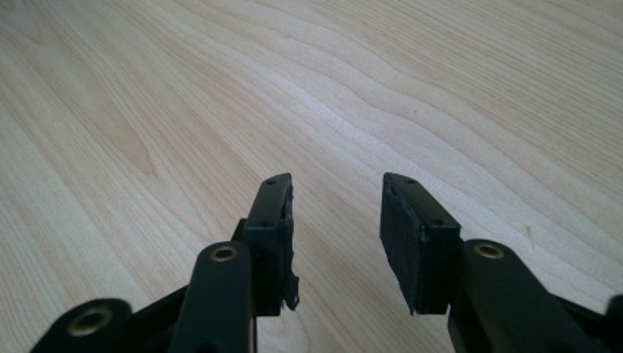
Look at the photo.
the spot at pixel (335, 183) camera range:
15.8 cm
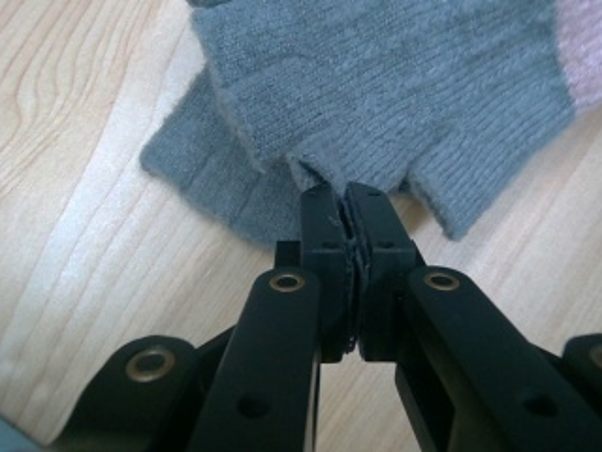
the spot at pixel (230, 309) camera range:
15.4 cm
